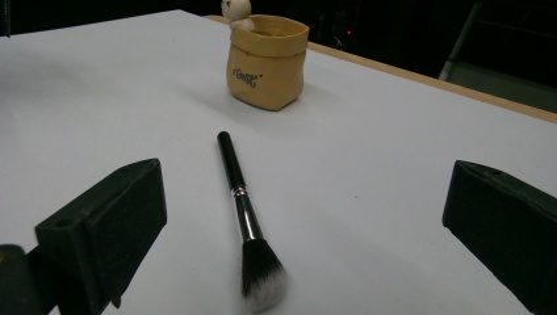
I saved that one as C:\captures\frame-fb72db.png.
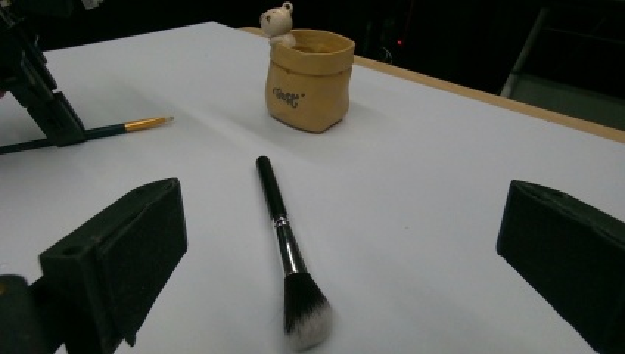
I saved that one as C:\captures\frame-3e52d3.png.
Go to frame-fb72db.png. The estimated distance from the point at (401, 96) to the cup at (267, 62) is 183 mm.
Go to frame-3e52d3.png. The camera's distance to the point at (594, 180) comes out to 271 mm.
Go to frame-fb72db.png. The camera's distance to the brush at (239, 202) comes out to 186 mm.
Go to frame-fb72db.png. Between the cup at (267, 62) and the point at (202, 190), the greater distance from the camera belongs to the cup at (267, 62).
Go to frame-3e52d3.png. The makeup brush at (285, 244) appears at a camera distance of 188 mm.
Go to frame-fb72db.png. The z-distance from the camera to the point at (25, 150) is 227 mm.
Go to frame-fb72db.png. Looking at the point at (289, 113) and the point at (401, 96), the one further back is the point at (401, 96).
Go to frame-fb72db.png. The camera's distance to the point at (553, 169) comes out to 253 mm.
